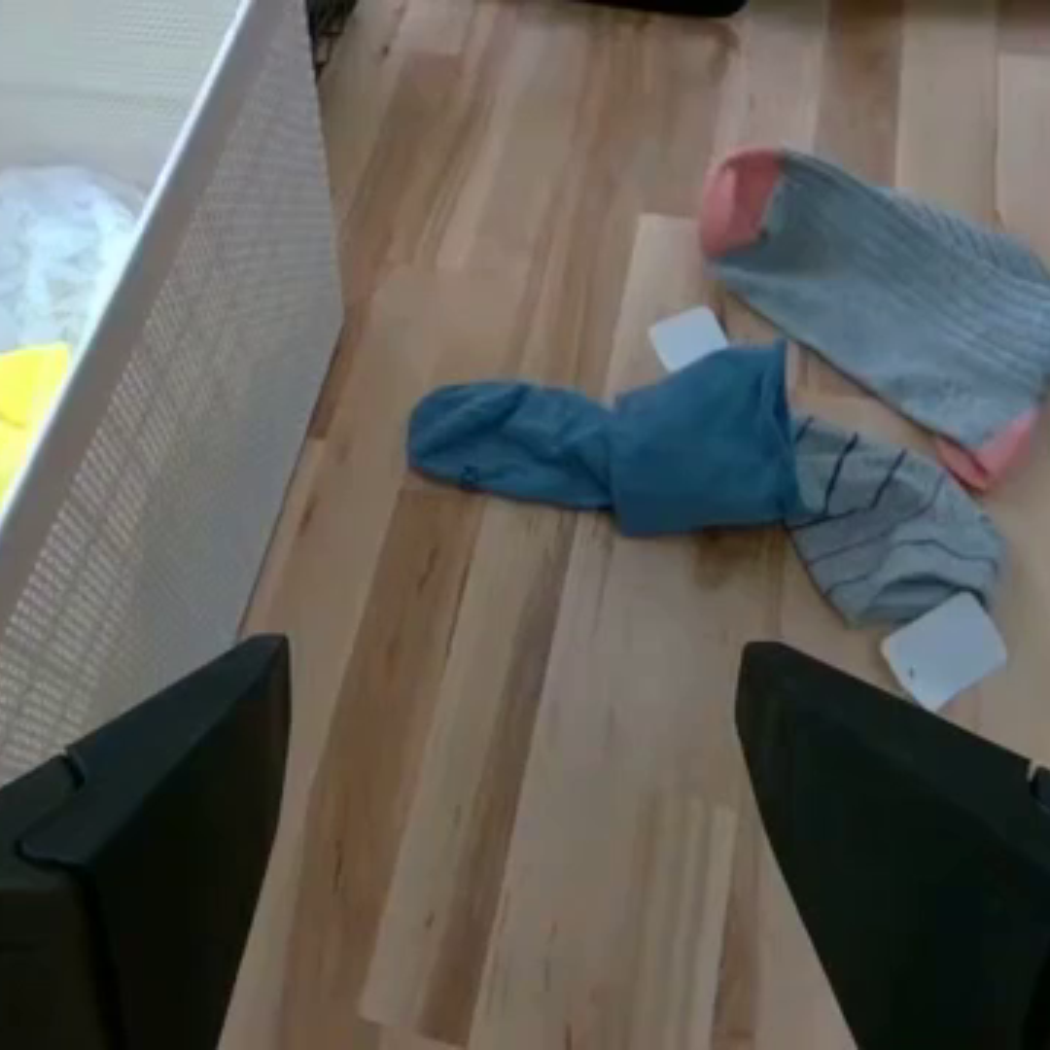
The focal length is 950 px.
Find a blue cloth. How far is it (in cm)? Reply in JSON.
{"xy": [678, 456], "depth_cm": 42.1}
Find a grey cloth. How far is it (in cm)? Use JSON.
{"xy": [899, 543], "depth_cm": 40.8}
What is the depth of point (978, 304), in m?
0.46
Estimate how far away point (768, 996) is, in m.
0.35
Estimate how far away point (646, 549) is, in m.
0.44
